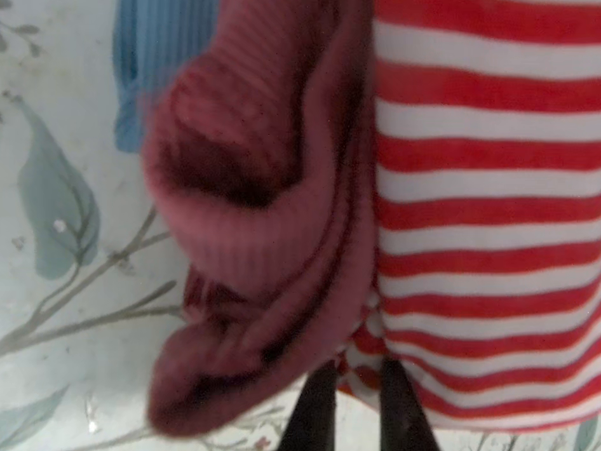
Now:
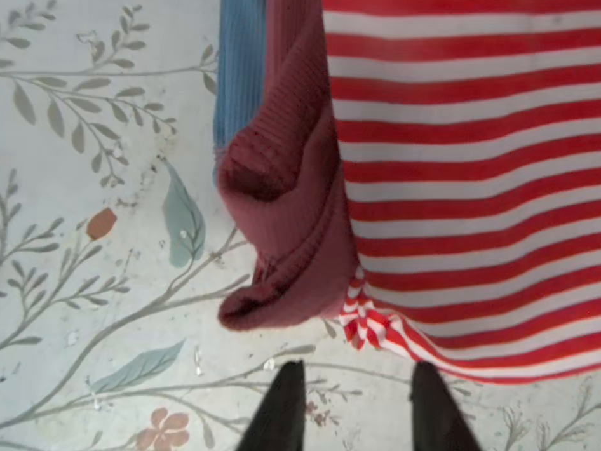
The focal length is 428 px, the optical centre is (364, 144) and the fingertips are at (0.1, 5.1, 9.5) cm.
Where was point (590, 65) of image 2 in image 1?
out of view
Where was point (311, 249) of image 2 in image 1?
[322, 280]
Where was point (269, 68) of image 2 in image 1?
out of view
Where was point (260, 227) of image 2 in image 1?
[238, 249]
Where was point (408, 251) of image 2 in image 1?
[474, 274]
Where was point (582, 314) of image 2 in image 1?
out of view
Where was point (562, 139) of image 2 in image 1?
out of view
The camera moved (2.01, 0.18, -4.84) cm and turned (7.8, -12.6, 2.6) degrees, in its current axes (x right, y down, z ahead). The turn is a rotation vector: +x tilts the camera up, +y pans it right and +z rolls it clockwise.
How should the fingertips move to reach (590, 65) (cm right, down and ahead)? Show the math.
Match in image 1: out of view, so can't triangulate
Depth ≈ 11.5 cm
Right of the camera = (x − centre x) × depth / focal length = (590 − 364) × 11.5 / 428 = 6.1 cm
Down from the camera = (y − centre y) × depth / focal length = (65 − 144) × 11.5 / 428 = -2.1 cm
Offset = (right, down, depth) − fingertips = (6.1, -2.1, 11.5) − (0.1, 5.1, 9.5) = (6.0, -7.2, 2.0) cm
Between the fingers? no
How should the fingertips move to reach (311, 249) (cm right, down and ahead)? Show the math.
Match in image 1: (322, 280)
Lens distortion: small
With the camera's turn undone = (322, 280) rotated by (-7.8, 12.6, -2.6) degrees = (425, 348)
Shift in x = 425 − 311 = 114 px
Pixels from centre = 425 − 364 = 61 px
Depth = (focal length × move right − pixels from centre × move ahead) / shift = (428 × 2.01 − 61 × (-4.84)) / 114 = (860.28 − (-295.24)) / 114 = 1155.52 / 114 = 10.1 cm
Right of the camera ≈ -1.3 cm
Down from the camera ≈ 2.3 cm
Offset = (right, down, depth) − fingertips = (-1.3, 2.3, 10.1) − (0.1, 5.1, 9.5) = (-1.4, -2.8, 0.6) cm
Between the fingers? no
